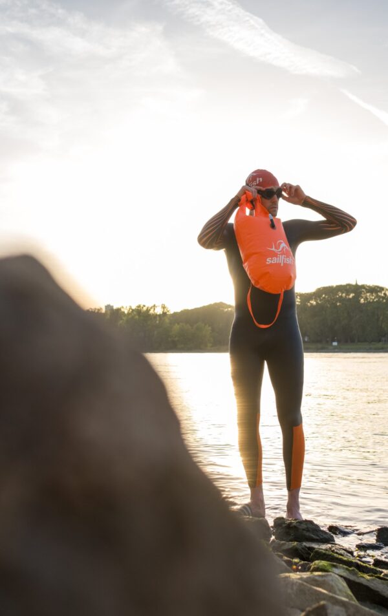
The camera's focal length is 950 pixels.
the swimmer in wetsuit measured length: 1.8 m.
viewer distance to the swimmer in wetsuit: 4.9 m.
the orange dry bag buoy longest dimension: 0.7 m.
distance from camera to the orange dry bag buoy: 4.8 m.
